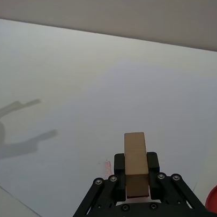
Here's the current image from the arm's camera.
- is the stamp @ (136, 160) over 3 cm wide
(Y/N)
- N
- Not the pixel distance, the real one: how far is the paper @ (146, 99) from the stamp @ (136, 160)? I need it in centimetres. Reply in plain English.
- Between the paper @ (146, 99) and the stamp @ (136, 160), the distance is 15.0 cm.
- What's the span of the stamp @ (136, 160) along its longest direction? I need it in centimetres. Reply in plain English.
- Based on the photo, the length of the stamp @ (136, 160) is estimated at 5.2 cm.
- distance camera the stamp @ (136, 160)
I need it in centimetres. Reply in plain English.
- Seen from the camera, the stamp @ (136, 160) lies at a depth of 16.6 cm.
